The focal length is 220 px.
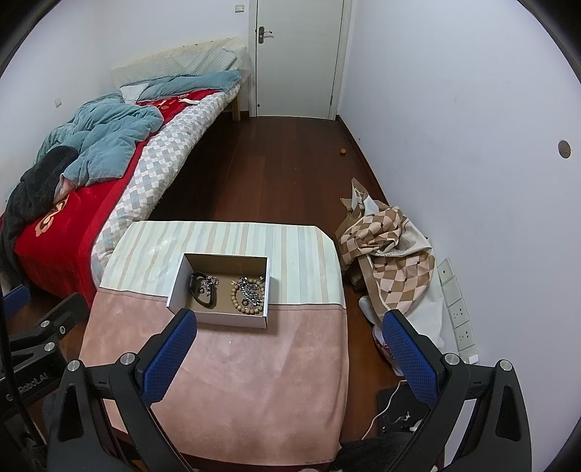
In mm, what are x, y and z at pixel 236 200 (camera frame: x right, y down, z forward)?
(-308, -272, 1273)

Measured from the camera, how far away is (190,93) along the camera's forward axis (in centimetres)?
128.6

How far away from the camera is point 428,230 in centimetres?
83.9

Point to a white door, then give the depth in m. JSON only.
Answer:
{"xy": [298, 58], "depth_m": 1.592}

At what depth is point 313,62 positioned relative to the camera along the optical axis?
162.6 cm

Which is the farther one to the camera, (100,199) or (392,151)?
(392,151)

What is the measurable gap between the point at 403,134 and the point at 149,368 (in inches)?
50.84

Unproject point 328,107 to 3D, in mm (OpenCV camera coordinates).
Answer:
(421, -1495, 2040)

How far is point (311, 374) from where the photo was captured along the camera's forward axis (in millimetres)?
359

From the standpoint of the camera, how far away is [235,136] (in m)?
1.799

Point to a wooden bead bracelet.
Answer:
(242,303)

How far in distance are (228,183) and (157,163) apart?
26.34 inches

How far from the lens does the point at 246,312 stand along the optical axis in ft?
1.378

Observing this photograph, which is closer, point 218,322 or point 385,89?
point 218,322

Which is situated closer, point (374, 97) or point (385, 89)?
point (385, 89)

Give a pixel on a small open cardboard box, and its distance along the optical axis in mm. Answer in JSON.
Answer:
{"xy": [214, 318], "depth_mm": 370}

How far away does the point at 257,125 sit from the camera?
6.434ft

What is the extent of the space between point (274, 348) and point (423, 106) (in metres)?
1.106

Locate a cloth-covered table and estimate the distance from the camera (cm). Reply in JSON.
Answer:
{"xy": [225, 370], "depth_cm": 35.2}

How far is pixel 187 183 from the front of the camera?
1352 mm

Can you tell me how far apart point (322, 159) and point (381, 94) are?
67.9 centimetres
